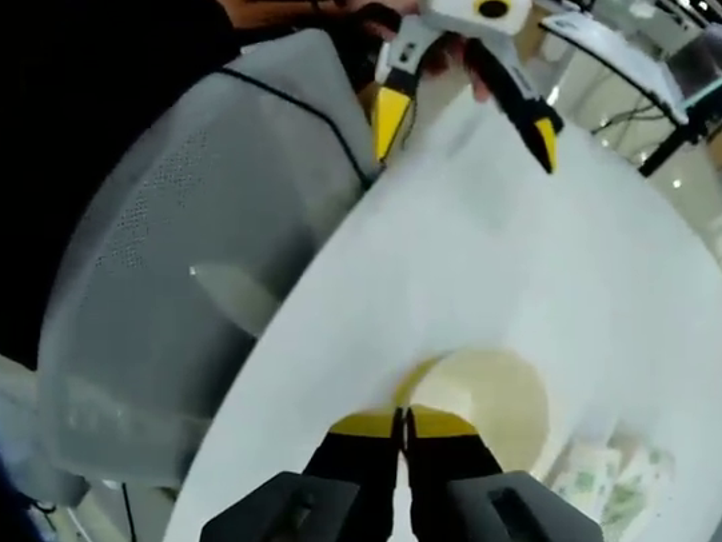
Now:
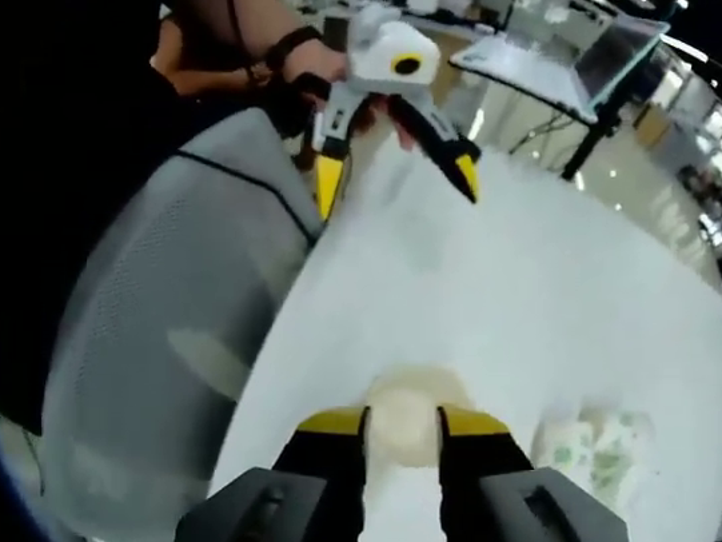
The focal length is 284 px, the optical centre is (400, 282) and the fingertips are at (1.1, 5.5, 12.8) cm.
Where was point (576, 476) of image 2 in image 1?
[590, 505]
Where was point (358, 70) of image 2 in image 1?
[435, 4]
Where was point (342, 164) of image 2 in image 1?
[408, 101]
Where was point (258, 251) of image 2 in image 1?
[305, 184]
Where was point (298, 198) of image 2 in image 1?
[355, 134]
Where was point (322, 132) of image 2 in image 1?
[387, 63]
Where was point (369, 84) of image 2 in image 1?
[446, 21]
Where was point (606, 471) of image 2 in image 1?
[619, 506]
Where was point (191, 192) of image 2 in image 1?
[234, 112]
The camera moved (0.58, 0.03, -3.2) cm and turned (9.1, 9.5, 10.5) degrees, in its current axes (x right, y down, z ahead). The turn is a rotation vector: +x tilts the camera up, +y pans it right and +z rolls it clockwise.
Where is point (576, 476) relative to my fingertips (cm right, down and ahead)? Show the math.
Match in image 1: (590, 505)
Lens distortion: too large to triangulate
Estimated depth ~ 17.5 cm
Right of the camera ~ 16.0 cm
Down from the camera ~ 17.7 cm
Offset = (right, down, depth) - fingertips = (16.0, 17.7, 17.5) - (1.1, 5.5, 12.8) = (14.9, 12.2, 4.7) cm
Is that point where the fingertips would close? no
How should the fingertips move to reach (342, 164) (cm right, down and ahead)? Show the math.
Match in image 1: (408, 101)
Lens distortion: too large to triangulate
Estimated depth ~ 21.1 cm
Right of the camera ~ -4.7 cm
Down from the camera ~ -9.5 cm
Offset = (right, down, depth) - fingertips = (-4.7, -9.5, 21.1) - (1.1, 5.5, 12.8) = (-5.8, -15.0, 8.3) cm
Is that point where the fingertips would close? no
